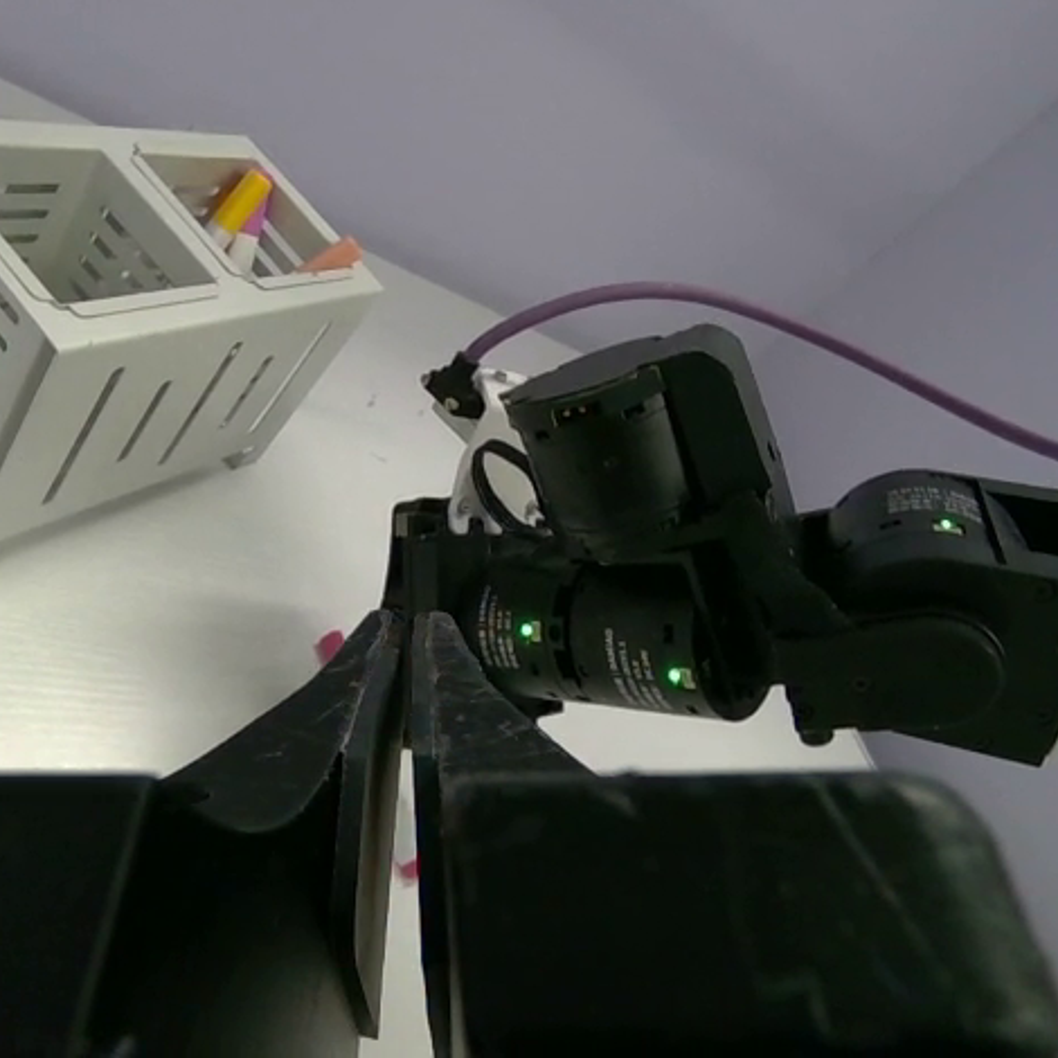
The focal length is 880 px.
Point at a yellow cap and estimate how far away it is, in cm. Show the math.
Pixel: (250, 190)
Opposite edges: (223, 229), (263, 175)
Size in the image = √((263 − 223)² + (229 − 175)²) = 67 px
Actual size ≈ 3.1 cm
Depth = focal length × actual size / size in the image = 880 × 3.1 / 67 = 40.7 cm
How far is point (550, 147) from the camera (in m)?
0.704
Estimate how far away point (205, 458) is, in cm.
43.1
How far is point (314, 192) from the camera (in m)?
0.687
